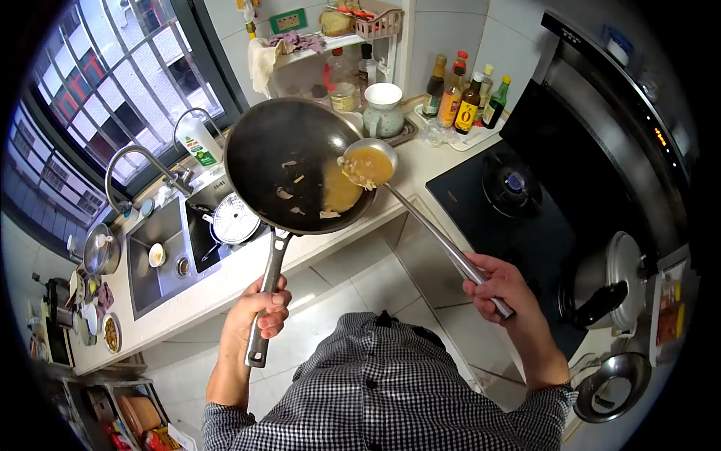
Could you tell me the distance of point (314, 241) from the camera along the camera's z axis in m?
0.60

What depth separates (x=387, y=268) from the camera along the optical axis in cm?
126.2

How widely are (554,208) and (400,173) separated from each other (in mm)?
528

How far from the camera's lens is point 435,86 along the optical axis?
645 mm

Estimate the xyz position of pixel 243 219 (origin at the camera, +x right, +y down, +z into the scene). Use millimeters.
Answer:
(-385, 8, 751)

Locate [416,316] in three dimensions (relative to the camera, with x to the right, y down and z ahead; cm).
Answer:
(36.1, 56.2, 119.6)

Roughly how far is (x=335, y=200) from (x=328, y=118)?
0.883ft

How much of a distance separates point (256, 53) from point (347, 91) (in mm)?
348

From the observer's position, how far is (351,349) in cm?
31.2

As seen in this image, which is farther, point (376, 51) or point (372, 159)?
point (376, 51)

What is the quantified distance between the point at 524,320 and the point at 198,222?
993 millimetres

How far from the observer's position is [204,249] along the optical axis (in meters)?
0.73

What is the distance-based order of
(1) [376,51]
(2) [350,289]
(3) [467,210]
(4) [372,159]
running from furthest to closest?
(2) [350,289] > (1) [376,51] > (3) [467,210] > (4) [372,159]

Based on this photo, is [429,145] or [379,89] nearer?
[379,89]

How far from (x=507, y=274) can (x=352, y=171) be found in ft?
1.18

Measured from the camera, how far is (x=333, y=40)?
48.9cm

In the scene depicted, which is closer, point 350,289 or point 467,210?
point 467,210

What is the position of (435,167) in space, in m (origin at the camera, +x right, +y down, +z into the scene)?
(0.249, -0.151, 0.663)

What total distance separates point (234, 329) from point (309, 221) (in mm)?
270

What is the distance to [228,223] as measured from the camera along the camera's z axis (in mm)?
750

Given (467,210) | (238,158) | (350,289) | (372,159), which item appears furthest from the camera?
(350,289)

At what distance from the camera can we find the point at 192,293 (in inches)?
21.35

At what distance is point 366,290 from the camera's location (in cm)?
125.3
